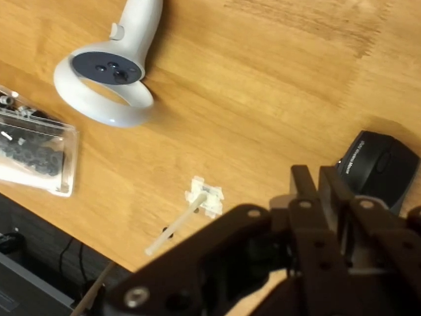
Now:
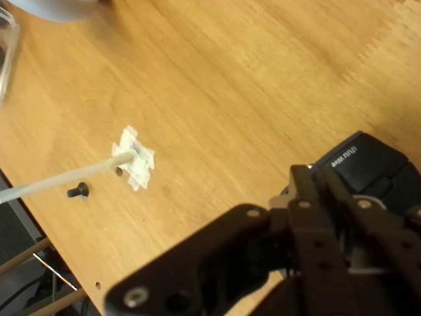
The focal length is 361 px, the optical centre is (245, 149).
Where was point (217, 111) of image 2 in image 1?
[262, 147]
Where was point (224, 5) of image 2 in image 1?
[247, 81]
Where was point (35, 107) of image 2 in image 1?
[107, 185]
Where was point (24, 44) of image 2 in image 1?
[85, 143]
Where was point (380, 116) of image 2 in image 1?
[369, 122]
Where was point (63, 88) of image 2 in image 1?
[130, 165]
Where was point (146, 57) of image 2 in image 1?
[197, 127]
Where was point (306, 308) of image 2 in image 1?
on the gripper
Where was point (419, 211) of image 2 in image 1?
on the gripper
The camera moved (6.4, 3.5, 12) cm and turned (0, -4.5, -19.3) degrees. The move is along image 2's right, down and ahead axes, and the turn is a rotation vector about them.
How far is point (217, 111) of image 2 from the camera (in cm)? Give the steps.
In image 1: (262, 147)
Lens distortion: small
With the camera's turn undone = (262, 147) rotated by (0, 4.5, 19.3) degrees = (290, 158)
Shift in x = 290 - 217 = 73 px
Pixels from centre = 290 - 245 = 45 px
Depth = (focal length * move right - pixels from centre * move ahead) / shift = (361 * 6.4 - 45 * 12) / 73 = (2310.4 - 540) / 73 = 1770.4 / 73 = 24.3 cm
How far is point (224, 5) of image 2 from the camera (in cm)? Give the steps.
In image 1: (247, 81)
Lens distortion: small
With the camera's turn undone = (247, 81) rotated by (0, 4.5, 19.3) degrees = (297, 90)
Shift in y = 90 - 5 = 85 px
Pixels from centre = 90 - 149 = -59 px
Depth = (focal length * move down - pixels from centre * move ahead) / shift = (361 * 3.5 - (-59) * 12) / 85 = (1263.5 - (-708)) / 85 = 1971.5 / 85 = 23.2 cm
